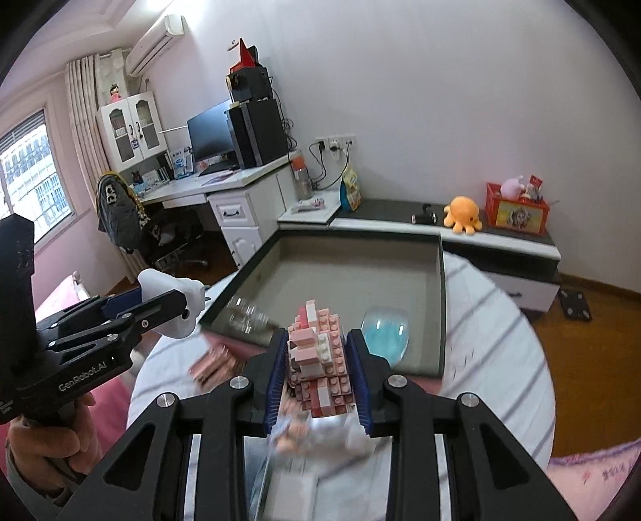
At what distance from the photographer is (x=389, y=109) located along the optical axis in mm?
1026

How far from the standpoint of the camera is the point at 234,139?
1.14 m

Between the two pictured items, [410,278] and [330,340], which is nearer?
[330,340]

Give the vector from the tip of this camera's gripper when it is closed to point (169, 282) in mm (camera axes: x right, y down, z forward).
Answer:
(-112, -30, 35)

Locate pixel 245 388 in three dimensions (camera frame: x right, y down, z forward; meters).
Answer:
(-0.023, 0.037, 0.072)

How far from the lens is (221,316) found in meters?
0.31

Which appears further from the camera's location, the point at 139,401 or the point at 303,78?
the point at 303,78

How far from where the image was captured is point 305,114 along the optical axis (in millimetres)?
1233

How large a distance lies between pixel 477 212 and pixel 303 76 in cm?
117.3

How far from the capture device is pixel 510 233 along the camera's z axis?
87.7 centimetres

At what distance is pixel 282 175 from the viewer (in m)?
1.30

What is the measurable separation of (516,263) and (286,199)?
1.26 meters

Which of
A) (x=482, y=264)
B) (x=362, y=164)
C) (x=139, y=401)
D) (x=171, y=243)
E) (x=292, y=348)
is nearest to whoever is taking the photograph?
(x=292, y=348)

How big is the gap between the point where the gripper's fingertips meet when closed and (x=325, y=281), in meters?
0.25

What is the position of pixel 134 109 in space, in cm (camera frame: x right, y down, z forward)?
(-166.6, -152.3, 141.2)

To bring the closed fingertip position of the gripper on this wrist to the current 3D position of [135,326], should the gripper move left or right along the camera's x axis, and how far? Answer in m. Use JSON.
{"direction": "left", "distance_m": 0.106}

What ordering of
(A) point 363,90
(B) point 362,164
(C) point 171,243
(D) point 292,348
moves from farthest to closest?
(C) point 171,243 > (B) point 362,164 > (A) point 363,90 > (D) point 292,348

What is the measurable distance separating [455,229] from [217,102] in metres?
1.77

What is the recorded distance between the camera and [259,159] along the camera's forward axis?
1.18 meters

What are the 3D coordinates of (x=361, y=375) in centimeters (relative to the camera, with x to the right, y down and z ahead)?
(1.6, 3.5, 8.0)

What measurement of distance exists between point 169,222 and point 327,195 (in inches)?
47.69

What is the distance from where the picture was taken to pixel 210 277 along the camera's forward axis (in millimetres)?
1804

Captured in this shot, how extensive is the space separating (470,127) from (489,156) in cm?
18.0

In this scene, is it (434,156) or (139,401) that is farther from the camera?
(434,156)

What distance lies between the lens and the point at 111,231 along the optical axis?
1.26 metres

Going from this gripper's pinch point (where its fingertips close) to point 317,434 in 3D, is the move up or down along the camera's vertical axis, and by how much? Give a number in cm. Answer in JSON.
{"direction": "down", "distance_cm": 9.8}

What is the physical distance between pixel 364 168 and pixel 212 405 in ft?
4.71
